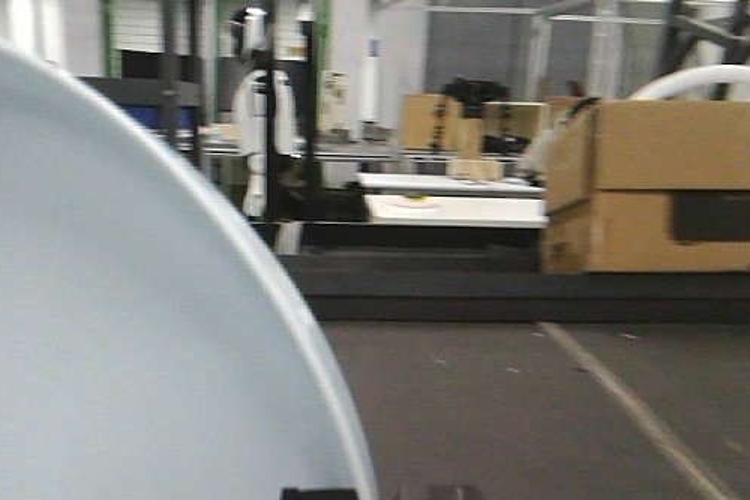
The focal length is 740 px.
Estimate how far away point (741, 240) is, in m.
1.171
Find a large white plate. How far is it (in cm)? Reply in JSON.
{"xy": [119, 382], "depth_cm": 14.5}
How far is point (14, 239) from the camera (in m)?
0.145
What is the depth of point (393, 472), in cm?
74.2
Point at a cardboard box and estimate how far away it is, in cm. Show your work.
Location: (665, 186)
Edges: (698, 101), (698, 271)
Apparent size = 271 − 101 = 170 px
Physical size ≈ 25.7 cm
Distance = focal length × physical size / apparent size = 740 × 25.7 / 170 = 111.9 cm
